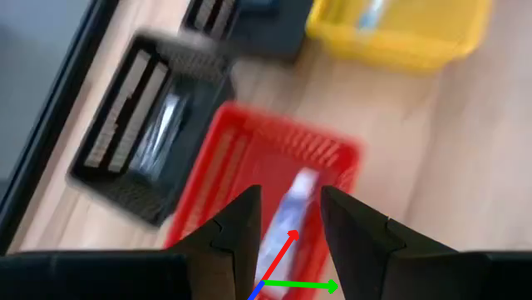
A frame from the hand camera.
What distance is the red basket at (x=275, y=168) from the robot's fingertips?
0.140 metres
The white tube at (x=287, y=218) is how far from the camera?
0.221 metres
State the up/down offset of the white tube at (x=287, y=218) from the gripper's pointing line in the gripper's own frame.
Down 0.070 metres
